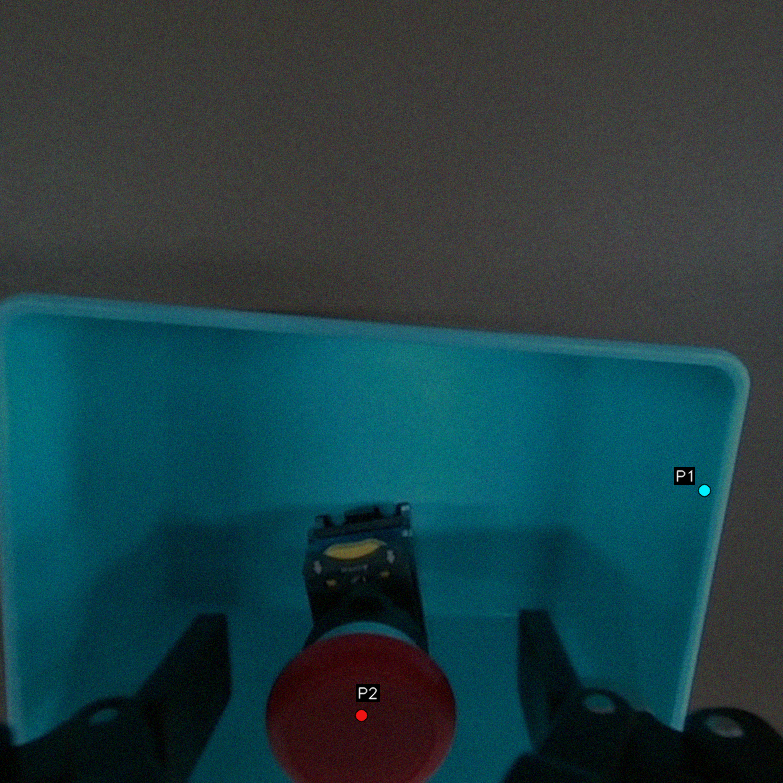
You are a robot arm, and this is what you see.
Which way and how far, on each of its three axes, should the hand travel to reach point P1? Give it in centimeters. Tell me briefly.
Should be 7.0 centimeters right, 4.6 centimeters up and 3.1 centimeters back.
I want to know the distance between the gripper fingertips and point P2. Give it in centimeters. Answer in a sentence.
The fingertips are 4.6 centimeters from point P2.
